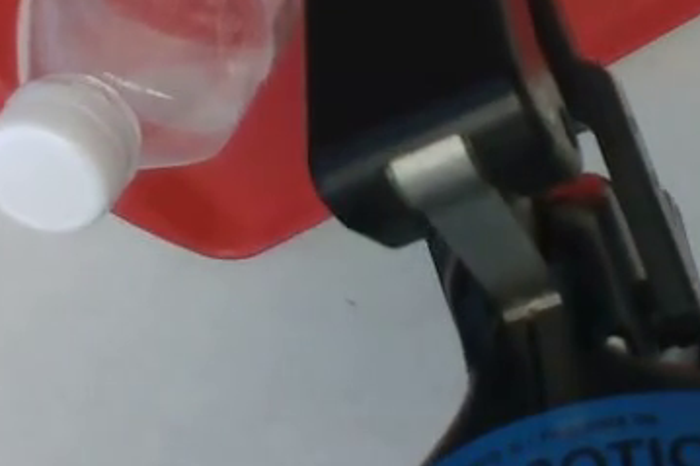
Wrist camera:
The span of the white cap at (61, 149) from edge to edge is 3 cm.
